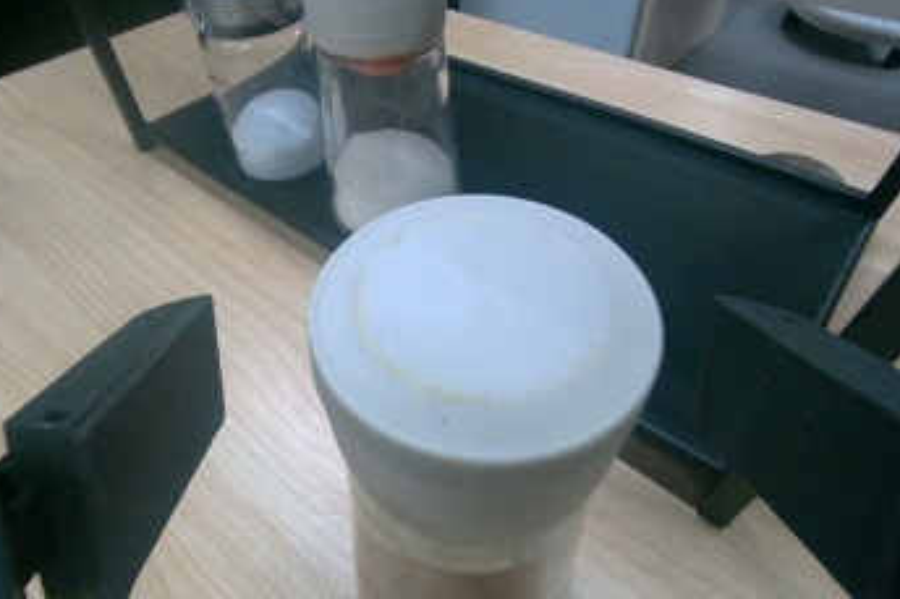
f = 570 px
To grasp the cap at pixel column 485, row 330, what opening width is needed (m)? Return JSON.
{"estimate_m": 0.059}
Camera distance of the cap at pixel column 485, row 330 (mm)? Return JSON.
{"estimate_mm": 99}
